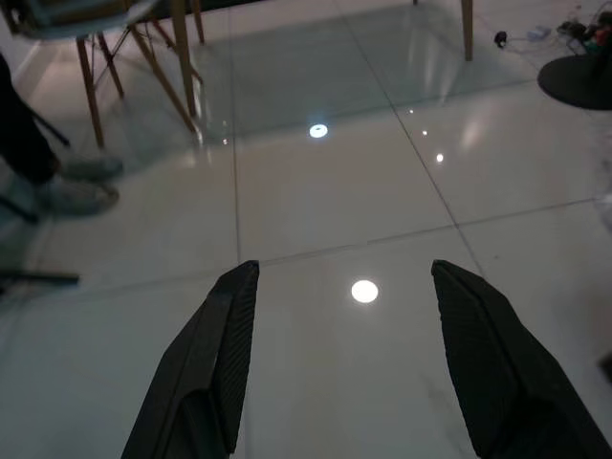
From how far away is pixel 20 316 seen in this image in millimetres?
932

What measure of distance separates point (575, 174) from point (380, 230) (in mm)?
549

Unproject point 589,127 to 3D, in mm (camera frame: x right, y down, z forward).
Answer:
(829, -287, 1141)

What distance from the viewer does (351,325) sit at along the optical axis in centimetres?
83.6

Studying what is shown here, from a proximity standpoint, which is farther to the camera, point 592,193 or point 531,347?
point 592,193

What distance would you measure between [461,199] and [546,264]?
25.2 centimetres

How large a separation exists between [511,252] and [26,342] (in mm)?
1135

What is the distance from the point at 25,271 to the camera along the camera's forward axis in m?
0.967

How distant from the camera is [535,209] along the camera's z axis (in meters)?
0.972

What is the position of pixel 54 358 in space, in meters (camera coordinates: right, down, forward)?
(-0.561, 0.294, 0.860)

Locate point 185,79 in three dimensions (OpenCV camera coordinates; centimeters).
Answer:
(-41.6, -50.1, 133.7)

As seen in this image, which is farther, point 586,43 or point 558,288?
point 586,43

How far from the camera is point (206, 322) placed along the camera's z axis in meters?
0.079

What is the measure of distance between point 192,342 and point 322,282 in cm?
84.2

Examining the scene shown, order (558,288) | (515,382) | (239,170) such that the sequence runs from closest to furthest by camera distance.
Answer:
(515,382) < (558,288) < (239,170)

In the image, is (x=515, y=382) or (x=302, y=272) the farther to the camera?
(x=302, y=272)

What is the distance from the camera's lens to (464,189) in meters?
1.041

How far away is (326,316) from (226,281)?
0.779m

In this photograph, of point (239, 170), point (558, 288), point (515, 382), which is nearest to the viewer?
point (515, 382)

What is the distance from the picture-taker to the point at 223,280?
101 mm

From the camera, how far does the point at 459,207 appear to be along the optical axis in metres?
1.002

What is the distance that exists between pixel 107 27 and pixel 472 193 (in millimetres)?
1074

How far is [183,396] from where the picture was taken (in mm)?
65
